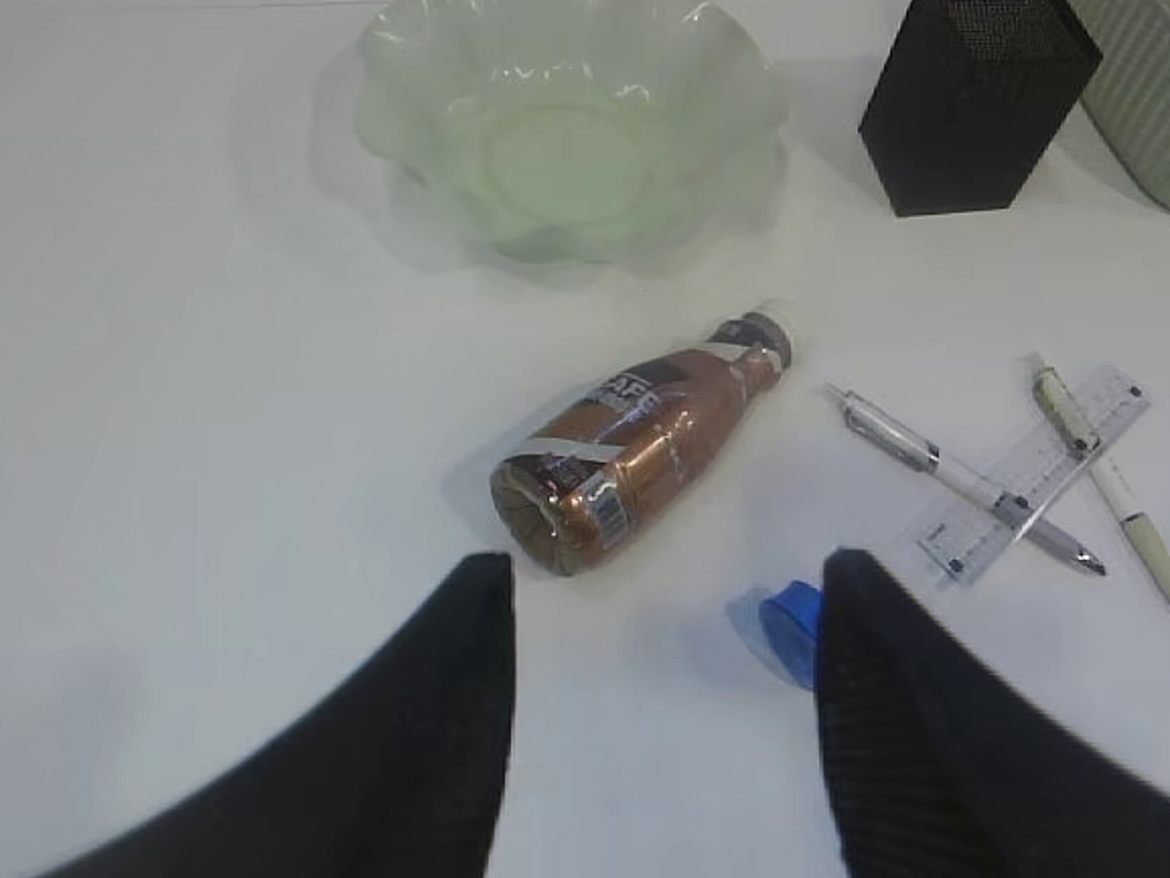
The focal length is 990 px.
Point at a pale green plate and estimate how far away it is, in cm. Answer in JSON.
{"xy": [597, 108], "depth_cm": 57.3}
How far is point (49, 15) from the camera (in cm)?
55.4
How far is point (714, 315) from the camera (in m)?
0.506
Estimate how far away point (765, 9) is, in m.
0.650
